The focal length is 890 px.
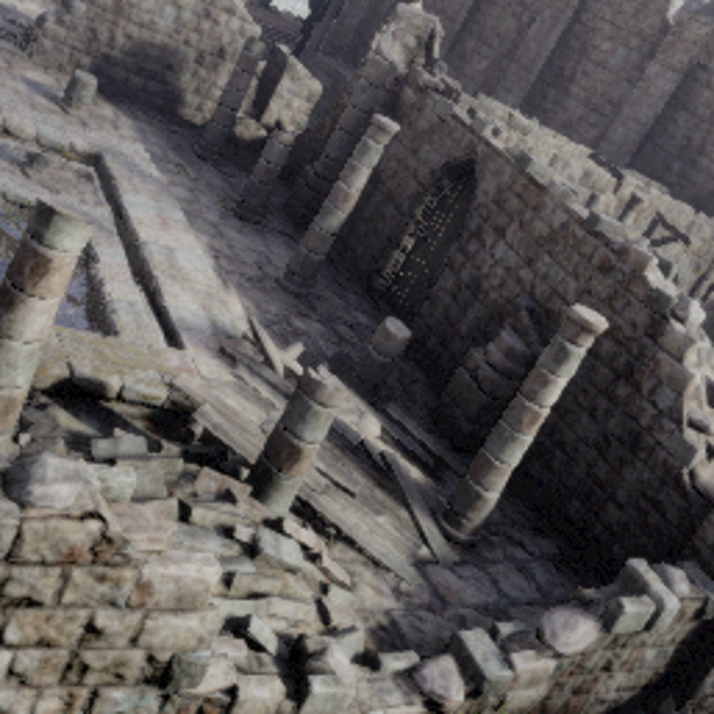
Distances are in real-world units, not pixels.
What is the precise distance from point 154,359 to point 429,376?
676cm

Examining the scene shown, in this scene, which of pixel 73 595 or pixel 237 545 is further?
pixel 237 545

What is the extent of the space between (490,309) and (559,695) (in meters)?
7.81

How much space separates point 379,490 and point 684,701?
17.2 ft

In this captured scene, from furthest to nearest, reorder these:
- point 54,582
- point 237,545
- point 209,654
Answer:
point 237,545
point 209,654
point 54,582

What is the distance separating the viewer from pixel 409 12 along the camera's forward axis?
21.2 metres

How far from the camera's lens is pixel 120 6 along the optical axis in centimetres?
2331

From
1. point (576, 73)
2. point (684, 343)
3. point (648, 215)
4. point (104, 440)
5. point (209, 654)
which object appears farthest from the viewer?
point (576, 73)

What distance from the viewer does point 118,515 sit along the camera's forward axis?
703 centimetres

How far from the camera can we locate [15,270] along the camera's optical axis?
852cm

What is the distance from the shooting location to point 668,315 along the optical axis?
1380cm

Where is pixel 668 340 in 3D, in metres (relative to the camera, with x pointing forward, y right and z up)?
(13.67, 4.98, 0.29)

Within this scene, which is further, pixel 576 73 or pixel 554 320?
pixel 576 73

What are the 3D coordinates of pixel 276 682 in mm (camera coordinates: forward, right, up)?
(8572, -691, -2960)

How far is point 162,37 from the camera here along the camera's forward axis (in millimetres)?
24172

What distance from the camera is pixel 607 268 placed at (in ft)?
49.2

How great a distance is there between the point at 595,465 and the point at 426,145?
28.9 feet

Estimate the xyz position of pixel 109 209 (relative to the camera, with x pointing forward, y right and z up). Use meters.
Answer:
(18.05, -4.78, 2.98)

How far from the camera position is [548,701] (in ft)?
37.3

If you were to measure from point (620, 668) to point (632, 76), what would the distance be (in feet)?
75.0

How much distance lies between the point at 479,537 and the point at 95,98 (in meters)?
16.1

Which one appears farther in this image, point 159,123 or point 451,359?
point 159,123

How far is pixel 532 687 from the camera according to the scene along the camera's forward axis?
10.8 metres
